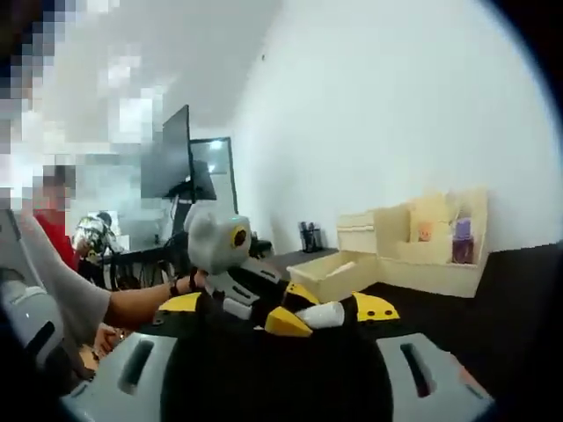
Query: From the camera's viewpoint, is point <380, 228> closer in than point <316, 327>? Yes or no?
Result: no
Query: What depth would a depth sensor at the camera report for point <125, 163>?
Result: 205.2 cm
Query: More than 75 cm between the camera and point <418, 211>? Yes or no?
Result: no
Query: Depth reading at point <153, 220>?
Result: 214.5 cm
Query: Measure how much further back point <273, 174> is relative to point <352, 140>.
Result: 73.8 cm
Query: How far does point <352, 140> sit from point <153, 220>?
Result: 255.0 cm
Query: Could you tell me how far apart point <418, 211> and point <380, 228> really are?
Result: 12.2 cm
